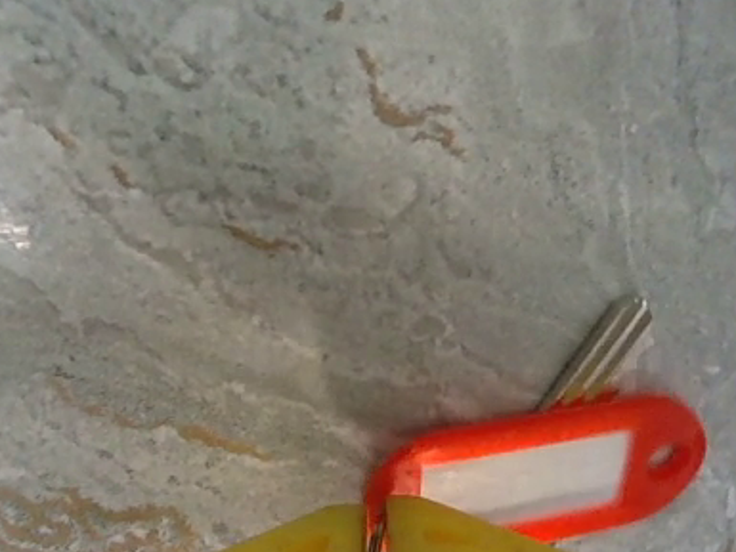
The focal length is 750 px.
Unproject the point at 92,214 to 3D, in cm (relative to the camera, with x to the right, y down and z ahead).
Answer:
(-2.9, -0.7, 8.0)

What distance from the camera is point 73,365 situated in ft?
0.286

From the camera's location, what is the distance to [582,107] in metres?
0.083

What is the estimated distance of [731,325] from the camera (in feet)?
0.326

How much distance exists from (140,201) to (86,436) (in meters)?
0.031

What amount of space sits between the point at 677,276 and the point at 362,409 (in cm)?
4.4

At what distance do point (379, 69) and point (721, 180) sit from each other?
44 millimetres

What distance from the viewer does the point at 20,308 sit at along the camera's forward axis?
83 millimetres

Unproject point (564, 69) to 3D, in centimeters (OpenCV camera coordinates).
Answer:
(2.2, -2.3, 8.1)

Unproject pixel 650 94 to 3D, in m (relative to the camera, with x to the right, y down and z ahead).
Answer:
(0.032, -0.021, 0.084)

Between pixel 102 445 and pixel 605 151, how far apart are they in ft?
0.230

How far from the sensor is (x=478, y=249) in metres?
0.089

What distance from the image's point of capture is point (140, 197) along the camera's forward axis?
80 millimetres

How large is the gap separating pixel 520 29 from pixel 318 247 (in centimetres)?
3.2

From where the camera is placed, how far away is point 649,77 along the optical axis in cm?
8.3

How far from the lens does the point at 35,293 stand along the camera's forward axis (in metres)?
0.083

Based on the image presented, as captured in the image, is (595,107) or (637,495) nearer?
(595,107)

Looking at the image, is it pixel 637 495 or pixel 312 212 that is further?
pixel 637 495

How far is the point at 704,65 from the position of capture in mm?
83

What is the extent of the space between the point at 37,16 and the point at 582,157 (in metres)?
0.060
